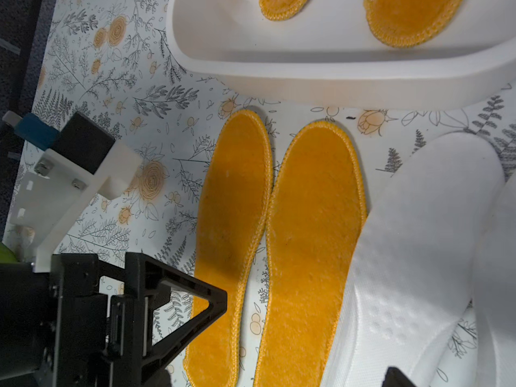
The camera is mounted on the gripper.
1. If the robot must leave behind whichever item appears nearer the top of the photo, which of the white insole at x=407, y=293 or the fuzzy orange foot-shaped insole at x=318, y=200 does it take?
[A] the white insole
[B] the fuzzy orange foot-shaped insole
[A]
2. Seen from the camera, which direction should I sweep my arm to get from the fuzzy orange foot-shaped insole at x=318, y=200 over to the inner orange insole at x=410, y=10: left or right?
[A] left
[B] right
[B]
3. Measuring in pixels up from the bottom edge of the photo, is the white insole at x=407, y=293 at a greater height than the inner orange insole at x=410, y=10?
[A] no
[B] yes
[A]
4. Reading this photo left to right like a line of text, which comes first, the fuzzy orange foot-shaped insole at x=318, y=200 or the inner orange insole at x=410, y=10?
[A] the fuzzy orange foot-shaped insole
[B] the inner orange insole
[A]
